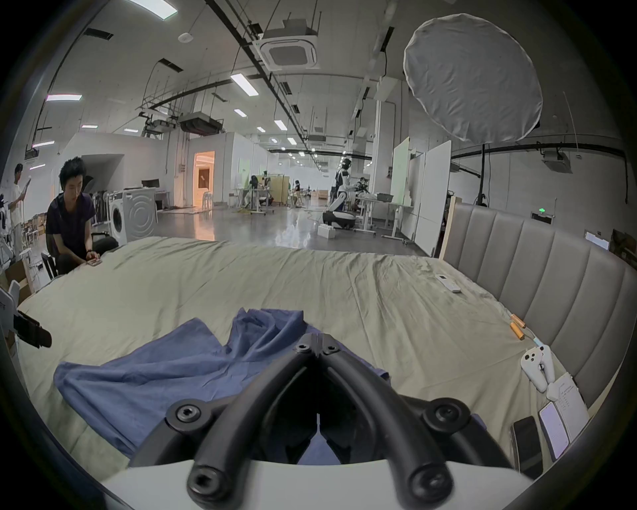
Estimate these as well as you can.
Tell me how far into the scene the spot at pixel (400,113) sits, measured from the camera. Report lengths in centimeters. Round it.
About 458 centimeters
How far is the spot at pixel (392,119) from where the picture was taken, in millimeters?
About 4684 millimeters
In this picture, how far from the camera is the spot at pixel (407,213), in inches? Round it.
About 145 inches
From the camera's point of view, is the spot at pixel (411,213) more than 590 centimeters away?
No
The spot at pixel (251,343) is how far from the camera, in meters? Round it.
About 0.34 meters
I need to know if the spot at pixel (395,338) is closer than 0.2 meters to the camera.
No
